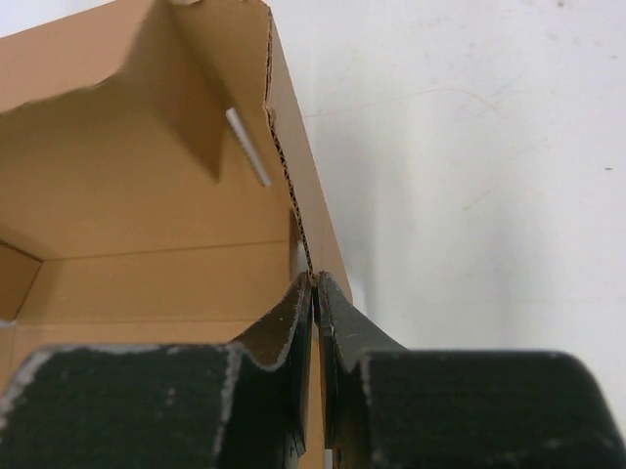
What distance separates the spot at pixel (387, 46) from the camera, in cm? 32.4 cm.
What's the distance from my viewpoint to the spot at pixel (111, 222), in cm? The depth is 28.2 cm.
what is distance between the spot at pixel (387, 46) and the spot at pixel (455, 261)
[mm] Estimated: 193 mm.
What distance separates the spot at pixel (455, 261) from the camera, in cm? I'd say 26.3 cm.
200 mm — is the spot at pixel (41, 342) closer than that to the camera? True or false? false
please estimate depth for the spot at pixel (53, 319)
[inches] Approximately 12.7 in.
